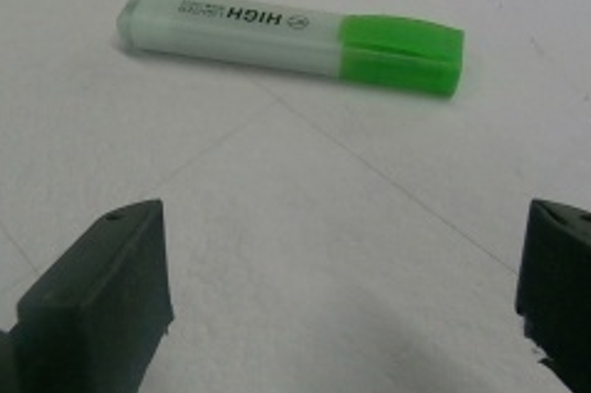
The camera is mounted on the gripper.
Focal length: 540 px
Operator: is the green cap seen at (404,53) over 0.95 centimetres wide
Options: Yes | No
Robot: Yes
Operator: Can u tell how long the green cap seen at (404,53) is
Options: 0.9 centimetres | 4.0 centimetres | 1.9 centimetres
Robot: 4.0 centimetres
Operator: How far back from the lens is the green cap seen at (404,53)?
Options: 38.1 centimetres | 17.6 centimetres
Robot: 17.6 centimetres
